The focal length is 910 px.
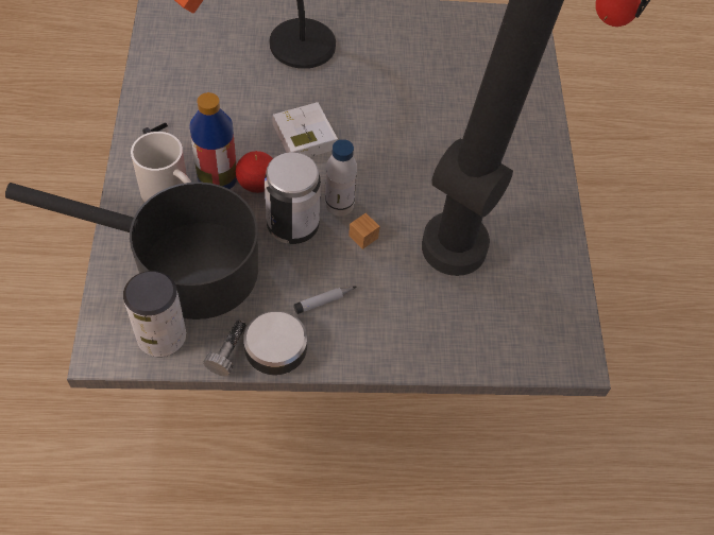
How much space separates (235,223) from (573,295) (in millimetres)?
508

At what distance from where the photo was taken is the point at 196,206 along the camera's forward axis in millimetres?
1327

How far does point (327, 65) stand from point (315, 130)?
0.171 metres

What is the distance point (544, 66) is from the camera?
5.192 ft

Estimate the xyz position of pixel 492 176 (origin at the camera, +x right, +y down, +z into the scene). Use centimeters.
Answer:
(17.6, -11.8, 117.3)

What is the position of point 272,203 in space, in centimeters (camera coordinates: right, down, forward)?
(-11.8, -9.0, 127.9)

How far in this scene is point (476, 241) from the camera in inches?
52.41

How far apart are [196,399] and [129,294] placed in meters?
0.764

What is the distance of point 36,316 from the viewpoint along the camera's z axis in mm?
1962

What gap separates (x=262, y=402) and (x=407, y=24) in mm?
809

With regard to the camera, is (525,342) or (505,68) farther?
(525,342)

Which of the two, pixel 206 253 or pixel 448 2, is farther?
pixel 448 2

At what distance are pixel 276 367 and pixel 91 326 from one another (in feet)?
0.872

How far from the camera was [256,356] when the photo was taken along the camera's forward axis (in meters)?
1.213

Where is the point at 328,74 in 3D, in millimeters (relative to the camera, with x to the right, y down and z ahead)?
(-47, -326, 1541)

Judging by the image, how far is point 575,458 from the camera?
72.84 inches

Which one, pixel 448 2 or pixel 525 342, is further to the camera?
pixel 448 2

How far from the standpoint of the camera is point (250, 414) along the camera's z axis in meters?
1.867

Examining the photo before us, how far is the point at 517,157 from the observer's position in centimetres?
146.7

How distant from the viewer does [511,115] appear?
1.102 metres

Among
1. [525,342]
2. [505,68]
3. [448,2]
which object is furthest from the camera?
[448,2]

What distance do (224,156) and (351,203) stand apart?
198 mm

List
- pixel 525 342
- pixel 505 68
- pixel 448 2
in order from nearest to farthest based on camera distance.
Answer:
pixel 505 68 → pixel 525 342 → pixel 448 2
